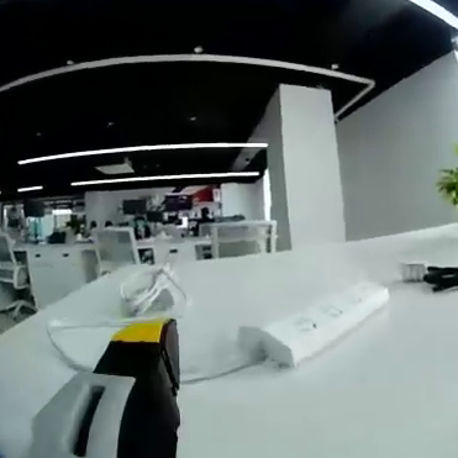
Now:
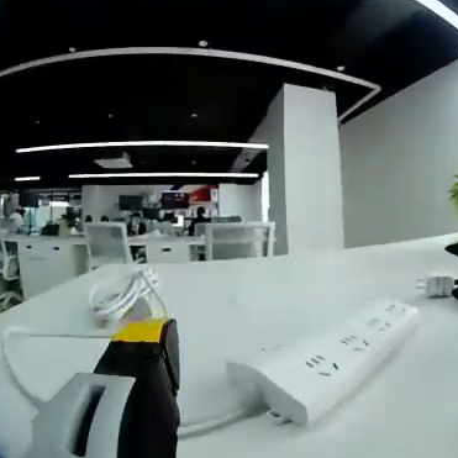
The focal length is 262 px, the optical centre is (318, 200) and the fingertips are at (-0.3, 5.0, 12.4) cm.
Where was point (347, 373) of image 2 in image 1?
[326, 330]
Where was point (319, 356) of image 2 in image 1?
[305, 318]
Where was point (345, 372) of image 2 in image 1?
[324, 329]
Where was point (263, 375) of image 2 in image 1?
[265, 330]
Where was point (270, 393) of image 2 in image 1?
[270, 344]
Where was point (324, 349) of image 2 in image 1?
[309, 314]
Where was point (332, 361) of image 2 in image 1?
[313, 321]
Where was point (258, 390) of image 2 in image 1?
[261, 344]
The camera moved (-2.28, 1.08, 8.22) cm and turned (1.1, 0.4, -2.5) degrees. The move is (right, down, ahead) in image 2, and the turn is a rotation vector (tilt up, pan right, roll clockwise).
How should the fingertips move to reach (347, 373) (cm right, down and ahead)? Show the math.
Match in image 1: (326, 330)
Lens distortion: too large to triangulate
Depth by eye: about 16.5 cm
Right of the camera: about 2.2 cm
Down from the camera: about 13.1 cm
Offset = (right, down, depth) - fingertips = (2.2, 13.1, 16.5) - (-0.3, 5.0, 12.4) = (2.5, 8.1, 4.1) cm
Between the fingers? no
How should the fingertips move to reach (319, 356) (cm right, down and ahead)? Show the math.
Match in image 1: (305, 318)
Lens distortion: too large to triangulate
Depth by eye: about 18.1 cm
Right of the camera: about 0.1 cm
Down from the camera: about 12.4 cm
Offset = (right, down, depth) - fingertips = (0.1, 12.4, 18.1) - (-0.3, 5.0, 12.4) = (0.4, 7.4, 5.7) cm
Between the fingers? no
